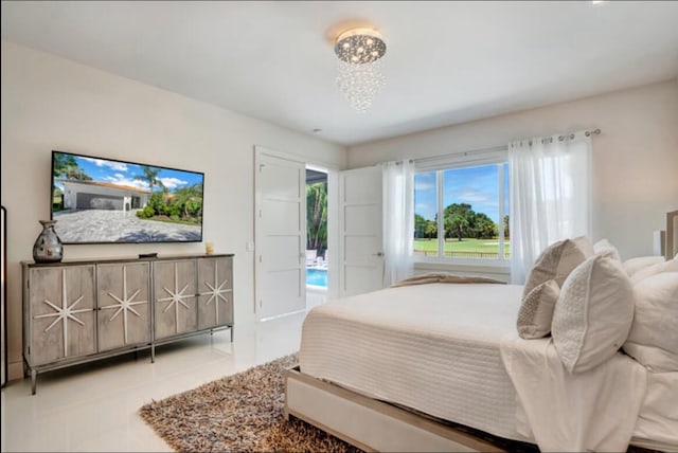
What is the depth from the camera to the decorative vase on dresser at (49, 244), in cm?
267.0
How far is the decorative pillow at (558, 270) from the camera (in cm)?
161.6
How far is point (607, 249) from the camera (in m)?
2.266
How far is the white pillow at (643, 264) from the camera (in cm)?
223.7
